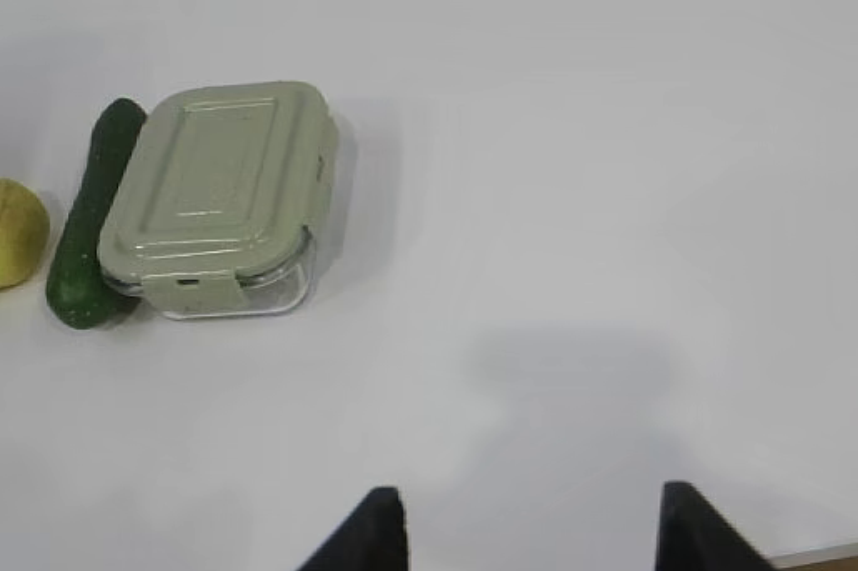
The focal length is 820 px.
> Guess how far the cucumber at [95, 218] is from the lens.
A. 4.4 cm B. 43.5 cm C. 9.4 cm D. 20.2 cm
B
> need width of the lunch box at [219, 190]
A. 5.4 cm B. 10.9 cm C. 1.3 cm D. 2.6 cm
B
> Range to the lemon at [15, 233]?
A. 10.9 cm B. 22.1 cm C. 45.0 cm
C
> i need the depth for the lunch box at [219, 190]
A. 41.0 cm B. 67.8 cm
A
